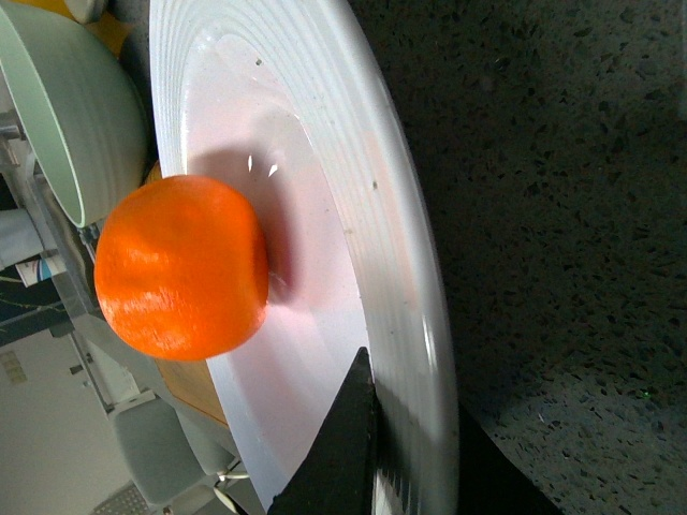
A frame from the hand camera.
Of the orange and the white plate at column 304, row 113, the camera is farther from the orange.
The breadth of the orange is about 5.8 cm.
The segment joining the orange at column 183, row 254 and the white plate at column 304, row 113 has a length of 8.3 cm.
